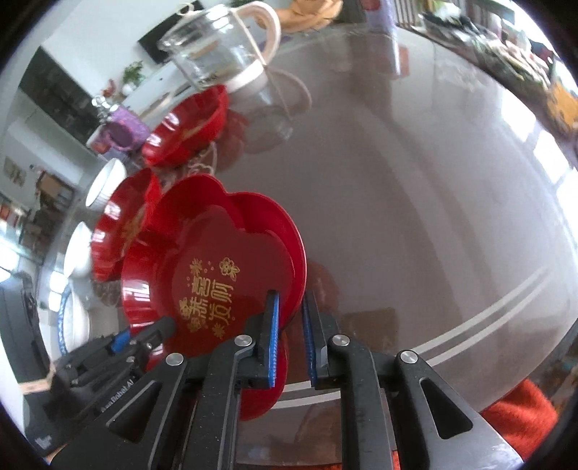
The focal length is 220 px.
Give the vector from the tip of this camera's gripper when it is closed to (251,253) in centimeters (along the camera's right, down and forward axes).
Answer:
(-2.6, -2.6, 3.4)

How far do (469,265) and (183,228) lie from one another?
0.245m

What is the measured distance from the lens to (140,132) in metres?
0.391

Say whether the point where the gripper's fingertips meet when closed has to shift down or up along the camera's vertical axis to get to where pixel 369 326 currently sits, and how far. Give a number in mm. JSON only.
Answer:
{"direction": "down", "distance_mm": 25}

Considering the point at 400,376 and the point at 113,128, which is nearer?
the point at 400,376

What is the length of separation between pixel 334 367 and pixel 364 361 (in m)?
0.011

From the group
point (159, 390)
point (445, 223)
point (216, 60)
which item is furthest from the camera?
point (216, 60)

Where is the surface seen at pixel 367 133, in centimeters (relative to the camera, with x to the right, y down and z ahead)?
(8.5, -11.1, 20.5)

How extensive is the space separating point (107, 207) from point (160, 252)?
225 mm

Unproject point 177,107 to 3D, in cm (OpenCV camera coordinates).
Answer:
(-20.3, -24.8, 33.1)

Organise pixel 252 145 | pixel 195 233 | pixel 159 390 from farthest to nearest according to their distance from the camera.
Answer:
pixel 252 145
pixel 195 233
pixel 159 390

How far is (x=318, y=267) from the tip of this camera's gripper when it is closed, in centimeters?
5.1

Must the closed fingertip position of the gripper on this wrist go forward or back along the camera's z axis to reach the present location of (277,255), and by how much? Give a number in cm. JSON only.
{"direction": "forward", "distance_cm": 2.6}

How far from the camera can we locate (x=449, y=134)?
170 millimetres

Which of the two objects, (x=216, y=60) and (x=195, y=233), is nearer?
(x=195, y=233)

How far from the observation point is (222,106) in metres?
0.265

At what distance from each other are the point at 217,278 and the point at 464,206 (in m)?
0.215

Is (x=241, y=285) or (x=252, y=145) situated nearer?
(x=241, y=285)

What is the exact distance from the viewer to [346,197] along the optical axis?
0.611 feet

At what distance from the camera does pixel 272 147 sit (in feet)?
0.797

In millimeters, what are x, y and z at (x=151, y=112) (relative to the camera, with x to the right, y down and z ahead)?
(-1564, -1480, 1940)

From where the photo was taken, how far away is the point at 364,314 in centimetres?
14.6

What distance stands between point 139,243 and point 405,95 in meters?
0.341

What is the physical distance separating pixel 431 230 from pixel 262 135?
219 millimetres

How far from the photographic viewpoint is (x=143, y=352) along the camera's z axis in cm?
12.1

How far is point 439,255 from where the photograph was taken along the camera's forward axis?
14.0 cm

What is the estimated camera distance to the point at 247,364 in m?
0.073
